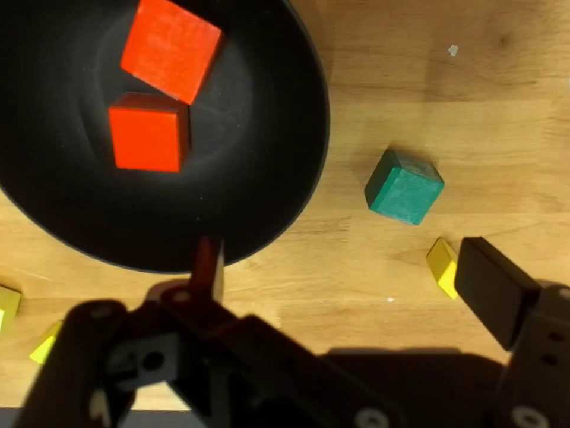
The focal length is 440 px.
[request] Distance of the red block at pixel <173, 39> from the lens? In centimeters, please.
[reply] Maybe 20.6 cm.
[request] Give your best guess for how wide the green block at pixel <405, 185> is. In centimeters, please.
[reply] I'd put it at 3.9 cm.
[request] What's the distance to the small orange-red block at pixel <147, 115> from the camera position? In centimeters, please.
[reply] Close to 23.2 cm.
[request] How far is the green block at pixel <405, 185> from me, looking through this camera? In centimeters, please.
[reply] Depth: 25.6 cm.
